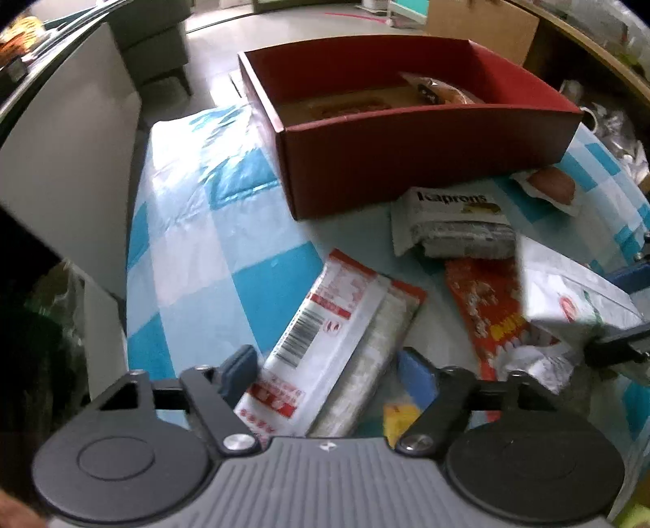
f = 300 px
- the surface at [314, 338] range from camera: 14.6 cm
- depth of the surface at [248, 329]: 16.7 cm
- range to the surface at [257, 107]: 18.9 cm
